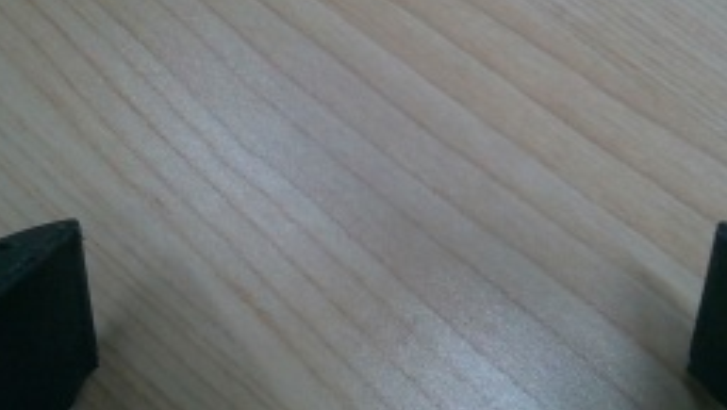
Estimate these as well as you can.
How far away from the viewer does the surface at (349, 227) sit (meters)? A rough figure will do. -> 0.11 m
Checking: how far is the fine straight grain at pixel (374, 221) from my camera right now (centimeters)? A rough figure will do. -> 11 cm
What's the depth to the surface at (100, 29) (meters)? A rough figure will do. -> 0.12 m
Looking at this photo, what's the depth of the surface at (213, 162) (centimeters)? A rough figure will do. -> 11 cm
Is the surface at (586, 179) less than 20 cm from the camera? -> yes
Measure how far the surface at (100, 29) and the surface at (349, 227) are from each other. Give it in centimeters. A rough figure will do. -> 7 cm
